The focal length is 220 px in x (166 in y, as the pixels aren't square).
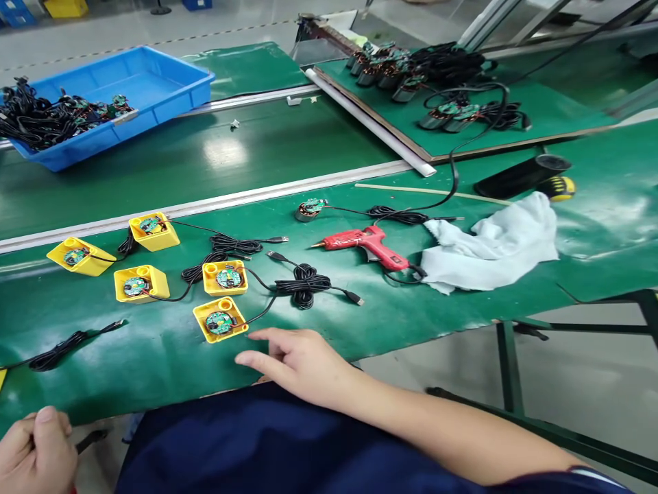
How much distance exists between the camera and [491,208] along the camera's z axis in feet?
2.02

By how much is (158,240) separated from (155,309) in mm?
156

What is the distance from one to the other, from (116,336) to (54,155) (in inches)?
21.61

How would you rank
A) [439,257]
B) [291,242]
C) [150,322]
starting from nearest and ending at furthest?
1. [150,322]
2. [291,242]
3. [439,257]

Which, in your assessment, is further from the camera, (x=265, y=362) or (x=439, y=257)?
(x=439, y=257)

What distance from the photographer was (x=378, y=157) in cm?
67.7

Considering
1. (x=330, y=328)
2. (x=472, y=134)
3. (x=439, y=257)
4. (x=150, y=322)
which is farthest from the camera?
(x=472, y=134)

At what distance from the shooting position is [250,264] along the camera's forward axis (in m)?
0.38

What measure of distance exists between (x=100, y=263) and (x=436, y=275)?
0.55 m

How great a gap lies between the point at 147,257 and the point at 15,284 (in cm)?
25.9

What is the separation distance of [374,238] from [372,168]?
252mm

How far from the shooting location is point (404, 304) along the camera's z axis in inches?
17.43

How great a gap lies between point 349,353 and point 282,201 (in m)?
0.37

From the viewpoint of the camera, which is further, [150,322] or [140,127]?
[140,127]

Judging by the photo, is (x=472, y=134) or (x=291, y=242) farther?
(x=472, y=134)

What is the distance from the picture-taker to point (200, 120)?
0.53m

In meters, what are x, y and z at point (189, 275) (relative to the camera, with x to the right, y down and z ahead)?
(-0.217, 0.066, 0.312)

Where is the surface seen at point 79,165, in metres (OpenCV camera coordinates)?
(-0.594, -0.289, 0.347)

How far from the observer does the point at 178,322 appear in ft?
0.93

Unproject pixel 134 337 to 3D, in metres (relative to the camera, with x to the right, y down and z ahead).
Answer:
(-0.279, 0.193, 0.247)

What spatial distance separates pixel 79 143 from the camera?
1.017 ft

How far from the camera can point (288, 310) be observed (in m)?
0.37

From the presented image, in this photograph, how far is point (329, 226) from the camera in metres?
0.48
